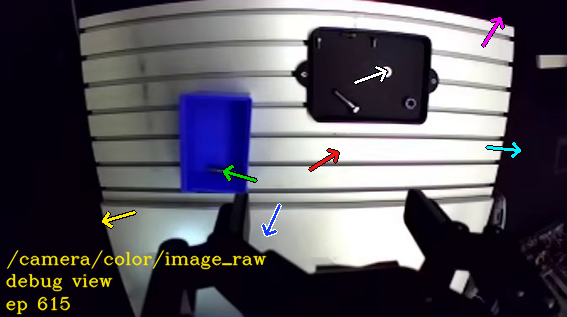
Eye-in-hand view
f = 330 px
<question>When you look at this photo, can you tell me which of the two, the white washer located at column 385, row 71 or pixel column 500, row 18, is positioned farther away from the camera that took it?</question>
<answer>pixel column 500, row 18</answer>
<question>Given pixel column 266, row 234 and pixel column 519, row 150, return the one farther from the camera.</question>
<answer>pixel column 519, row 150</answer>
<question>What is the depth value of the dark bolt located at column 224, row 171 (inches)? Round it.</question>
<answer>21 inches</answer>
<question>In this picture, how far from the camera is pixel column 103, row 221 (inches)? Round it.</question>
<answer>24 inches</answer>
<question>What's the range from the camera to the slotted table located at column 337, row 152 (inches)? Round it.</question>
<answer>21 inches</answer>
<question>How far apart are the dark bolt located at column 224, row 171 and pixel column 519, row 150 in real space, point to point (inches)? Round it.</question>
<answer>69 inches</answer>
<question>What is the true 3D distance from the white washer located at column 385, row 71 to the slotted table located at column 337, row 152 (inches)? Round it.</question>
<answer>6 inches</answer>
